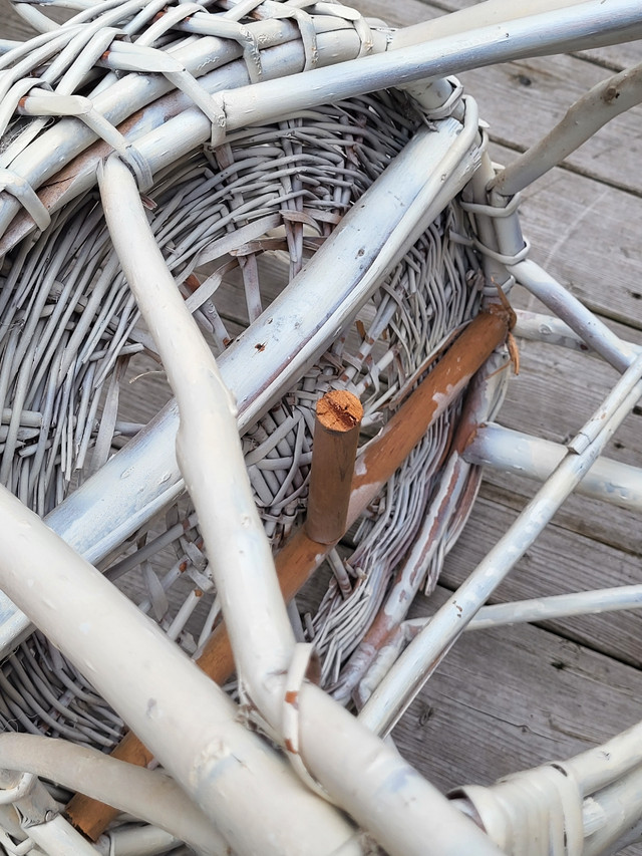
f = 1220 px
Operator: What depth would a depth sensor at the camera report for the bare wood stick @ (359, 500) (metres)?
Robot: 0.727
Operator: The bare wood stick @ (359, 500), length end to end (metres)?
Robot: 0.400
